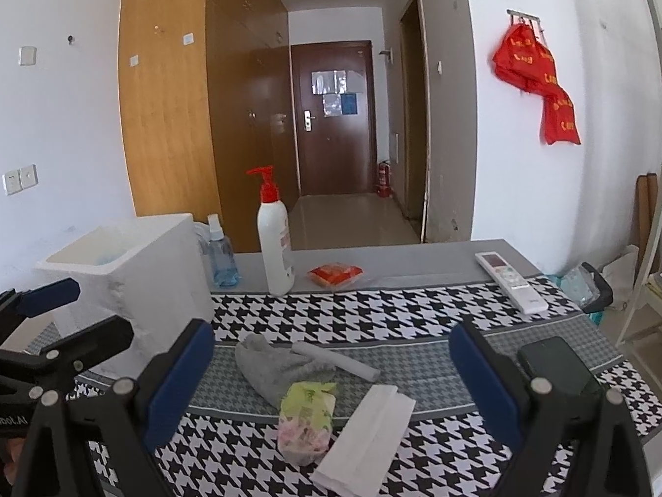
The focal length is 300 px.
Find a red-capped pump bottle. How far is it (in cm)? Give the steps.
Location: (275, 242)
Edges: (263, 167), (285, 294)
Span in pixels = √((285 − 263)² + (294 − 167)²) = 129 px
Physical span ≈ 19.8 cm
Depth = focal length × physical span / span in pixels = 300 × 19.8 / 129 = 46.0 cm
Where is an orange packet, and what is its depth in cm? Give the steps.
Location: (336, 273)
Edges: (308, 276), (361, 276)
Span in pixels = 361 − 308 = 53 px
Physical span ≈ 8.9 cm
Depth = focal length × physical span / span in pixels = 300 × 8.9 / 53 = 50.4 cm
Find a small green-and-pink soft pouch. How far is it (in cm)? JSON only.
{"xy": [306, 420], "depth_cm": 23.2}
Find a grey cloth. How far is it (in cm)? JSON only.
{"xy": [272, 365], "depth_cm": 30.2}
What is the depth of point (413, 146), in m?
2.675
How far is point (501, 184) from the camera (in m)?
1.278
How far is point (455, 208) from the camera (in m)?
1.599
